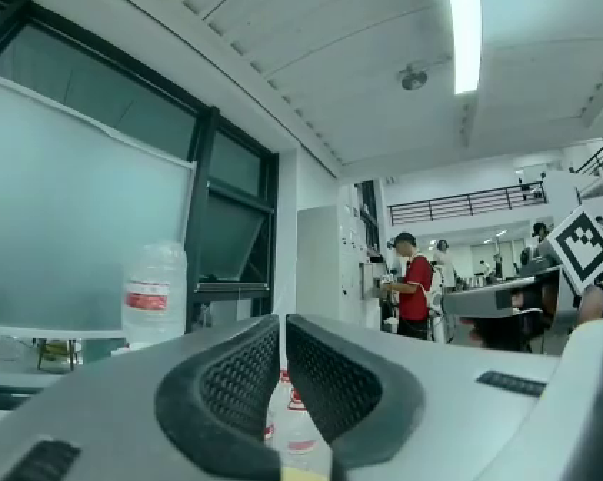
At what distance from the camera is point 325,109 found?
1.974m

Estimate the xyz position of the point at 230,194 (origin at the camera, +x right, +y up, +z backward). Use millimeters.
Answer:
(-566, 363, -1635)

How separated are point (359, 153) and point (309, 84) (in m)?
1.424

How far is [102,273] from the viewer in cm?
89.2

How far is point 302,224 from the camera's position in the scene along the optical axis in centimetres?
201.9

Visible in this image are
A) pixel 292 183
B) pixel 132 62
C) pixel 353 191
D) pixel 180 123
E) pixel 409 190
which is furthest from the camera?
pixel 409 190

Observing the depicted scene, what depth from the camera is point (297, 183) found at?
6.956 ft

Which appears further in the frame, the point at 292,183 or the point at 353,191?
the point at 353,191

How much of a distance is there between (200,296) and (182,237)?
1.396ft

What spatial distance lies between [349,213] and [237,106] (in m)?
1.435

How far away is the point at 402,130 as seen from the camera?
2299 mm

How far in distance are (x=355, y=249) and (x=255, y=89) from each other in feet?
5.770

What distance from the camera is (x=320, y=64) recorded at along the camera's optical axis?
1.425 meters

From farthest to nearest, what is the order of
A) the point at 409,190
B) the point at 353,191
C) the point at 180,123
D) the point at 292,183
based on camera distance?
the point at 409,190 → the point at 353,191 → the point at 292,183 → the point at 180,123

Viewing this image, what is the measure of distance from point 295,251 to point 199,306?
1021 mm

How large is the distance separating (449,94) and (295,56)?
155.4 centimetres

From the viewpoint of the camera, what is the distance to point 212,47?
107.3cm

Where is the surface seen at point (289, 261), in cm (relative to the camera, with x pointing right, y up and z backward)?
(-11.1, -20.1, -200.8)

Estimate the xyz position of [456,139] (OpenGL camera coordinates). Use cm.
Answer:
(208.3, 126.1, -237.1)

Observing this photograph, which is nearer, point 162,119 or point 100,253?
point 100,253

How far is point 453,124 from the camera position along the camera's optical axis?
2.094 m

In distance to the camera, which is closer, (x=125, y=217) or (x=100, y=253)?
(x=100, y=253)

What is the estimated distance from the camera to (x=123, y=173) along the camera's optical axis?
0.982 meters
